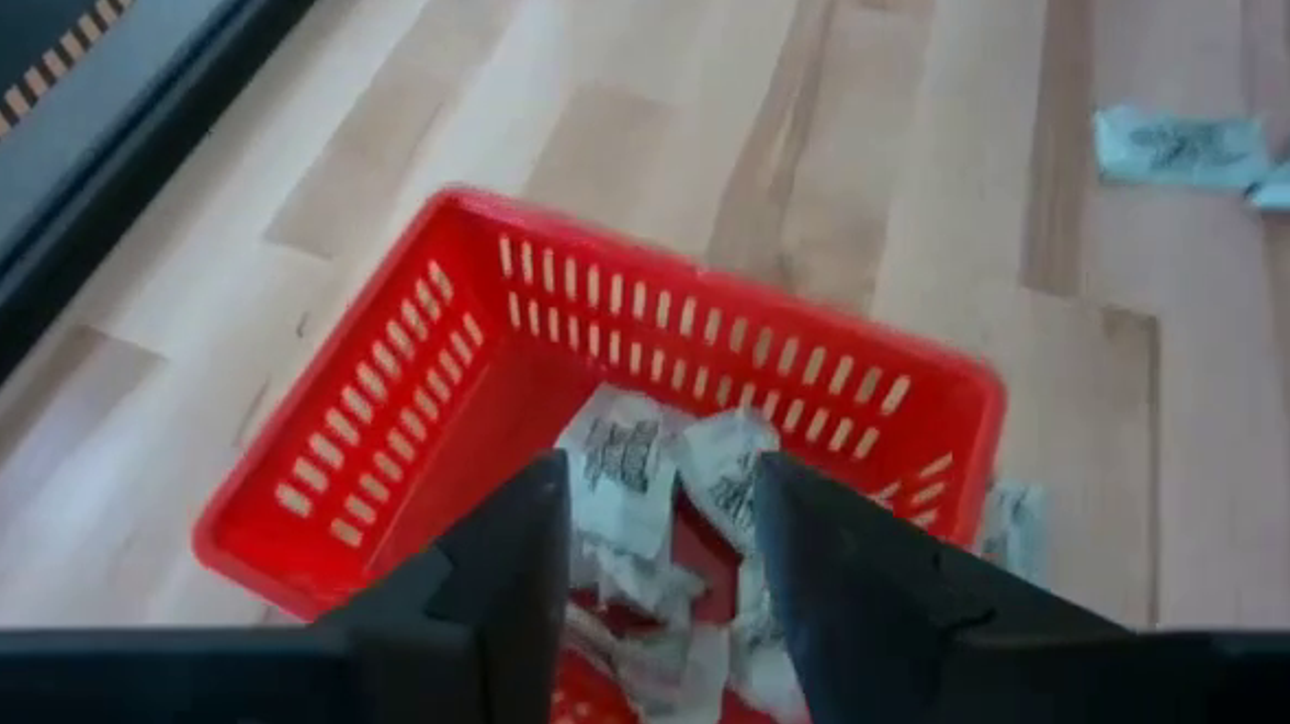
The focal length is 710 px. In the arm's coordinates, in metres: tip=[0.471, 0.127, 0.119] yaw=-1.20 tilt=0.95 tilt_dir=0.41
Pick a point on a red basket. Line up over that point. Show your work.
Red basket: pixel (518, 308)
Going straight down, the gripper lands at: (660, 610)
Offset right in the image ≈ -0.040 m
Offset up in the image ≈ 0.090 m
Image right, in the arm's axes = (cos(yaw), sin(yaw)) = (cos(-1.20), sin(-1.20)) = (0.362, -0.932)
Image up, in the arm's axes = (-sin(yaw), cos(yaw)) = (0.932, 0.362)
Move = offset right × image right + offset up × image up = -0.040 × (0.362, -0.932) + 0.090 × (0.932, 0.362) = (0.069, 0.070) m
Target = tip + move = (0.471, 0.127) + (0.069, 0.070) = (0.540, 0.197) m
Length of the move = √(0.069² + 0.070²) = 0.098 m
Already lined up (within 0.02 m)? 0.098 ≥ 0.02, so no
